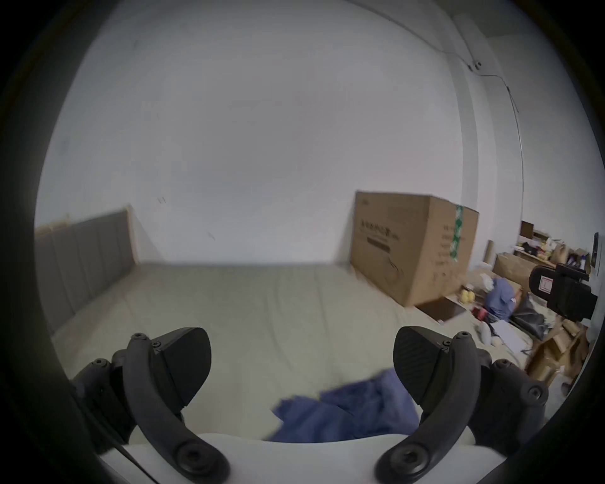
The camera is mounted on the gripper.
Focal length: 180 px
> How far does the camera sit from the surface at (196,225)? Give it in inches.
around 37.4 inches
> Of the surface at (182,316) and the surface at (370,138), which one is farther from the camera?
the surface at (370,138)
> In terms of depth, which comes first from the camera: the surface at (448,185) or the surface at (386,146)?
the surface at (386,146)
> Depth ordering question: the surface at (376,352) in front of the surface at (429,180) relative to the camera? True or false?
true
